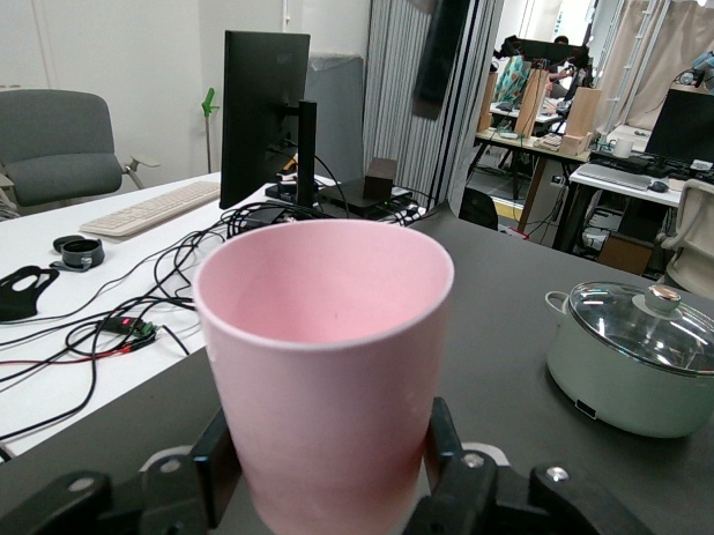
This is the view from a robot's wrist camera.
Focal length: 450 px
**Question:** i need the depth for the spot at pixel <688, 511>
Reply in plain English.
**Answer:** The depth is 21.4 inches.

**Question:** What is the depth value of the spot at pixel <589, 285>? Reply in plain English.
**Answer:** That's 29.3 inches.

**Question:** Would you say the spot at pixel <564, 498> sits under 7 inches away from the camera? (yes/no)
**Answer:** yes

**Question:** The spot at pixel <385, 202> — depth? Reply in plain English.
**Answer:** It's 51.0 inches away.

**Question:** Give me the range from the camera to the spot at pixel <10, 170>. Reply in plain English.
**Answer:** Looks like 67.4 inches.

